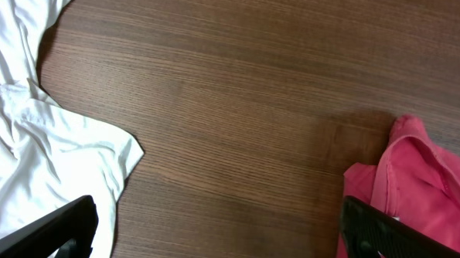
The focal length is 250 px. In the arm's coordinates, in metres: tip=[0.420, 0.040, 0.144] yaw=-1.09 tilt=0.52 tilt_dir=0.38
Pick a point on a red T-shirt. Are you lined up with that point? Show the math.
Red T-shirt: pixel (420, 174)
Going straight down, the gripper lands at: (210, 162)
Offset right in the image: about 0.190 m
Offset up in the image: about -0.006 m
Image right, in the arm's axes = (cos(yaw), sin(yaw)) = (cos(-1.09), sin(-1.09)) = (0.462, -0.887)
Image up, in the arm's axes = (-sin(yaw), cos(yaw)) = (0.887, 0.462)
Move = offset right * image right + offset up * image up = 0.190 * (0.462, -0.887) + (-0.006) * (0.887, 0.462) = (0.082, -0.171) m
Target = tip + move = (0.420, 0.040) + (0.082, -0.171) = (0.502, -0.131) m
Distance to move = sqrt(0.082^2 + (-0.171)^2) = 0.190 m
Lined up (within 0.02 m)? 0.190 >= 0.02, so no
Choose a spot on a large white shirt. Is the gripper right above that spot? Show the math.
Large white shirt: pixel (18, 150)
Going straight down, the gripper lands at: (210, 162)
Offset right in the image: about -0.168 m
Offset up in the image: about 0.012 m
Image right, in the arm's axes = (cos(yaw), sin(yaw)) = (cos(-1.09), sin(-1.09)) = (0.462, -0.887)
Image up, in the arm's axes = (-sin(yaw), cos(yaw)) = (0.887, 0.462)
Move = offset right * image right + offset up * image up = -0.168 * (0.462, -0.887) + 0.012 * (0.887, 0.462) = (-0.067, 0.155) m
Target = tip + move = (0.420, 0.040) + (-0.067, 0.155) = (0.353, 0.195) m
Distance to move = sqrt((-0.067)^2 + 0.155^2) = 0.169 m
Lined up (within 0.02 m)? 0.169 >= 0.02, so no
